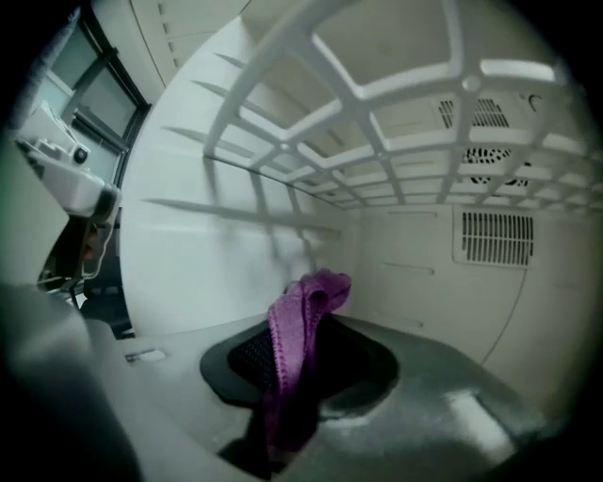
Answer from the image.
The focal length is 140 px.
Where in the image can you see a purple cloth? x=304, y=310
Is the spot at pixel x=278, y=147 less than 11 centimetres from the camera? yes
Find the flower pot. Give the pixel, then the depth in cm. I don't see any flower pot in this image.
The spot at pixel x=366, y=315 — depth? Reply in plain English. Approximately 15.8 centimetres.
